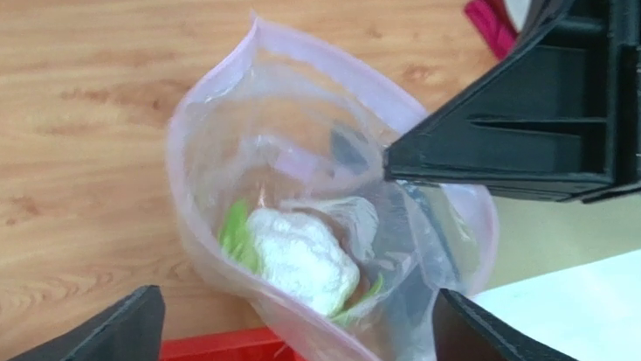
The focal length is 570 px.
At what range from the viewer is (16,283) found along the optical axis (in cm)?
45.8

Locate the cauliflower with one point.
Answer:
(299,254)

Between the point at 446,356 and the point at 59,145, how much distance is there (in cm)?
48.4

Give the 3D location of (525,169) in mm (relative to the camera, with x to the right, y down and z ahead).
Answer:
(78, -4, 219)

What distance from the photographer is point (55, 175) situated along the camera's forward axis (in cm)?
51.0

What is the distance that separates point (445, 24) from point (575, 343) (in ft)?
1.543

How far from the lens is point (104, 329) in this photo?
10.5 cm

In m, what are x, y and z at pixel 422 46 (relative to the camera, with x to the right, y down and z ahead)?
(0.126, -0.165, 0.730)

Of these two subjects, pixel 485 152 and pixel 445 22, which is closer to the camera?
pixel 485 152

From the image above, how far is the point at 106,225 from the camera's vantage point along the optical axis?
503 millimetres

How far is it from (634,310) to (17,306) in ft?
1.627

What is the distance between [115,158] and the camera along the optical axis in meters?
0.535

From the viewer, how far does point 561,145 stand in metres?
0.221

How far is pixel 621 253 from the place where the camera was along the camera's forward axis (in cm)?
46.3

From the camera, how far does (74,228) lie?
0.493m

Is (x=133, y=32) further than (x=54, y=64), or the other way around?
(x=133, y=32)

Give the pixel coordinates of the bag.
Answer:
(299,121)

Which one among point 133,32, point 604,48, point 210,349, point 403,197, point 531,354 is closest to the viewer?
point 531,354

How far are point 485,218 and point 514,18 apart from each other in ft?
1.877
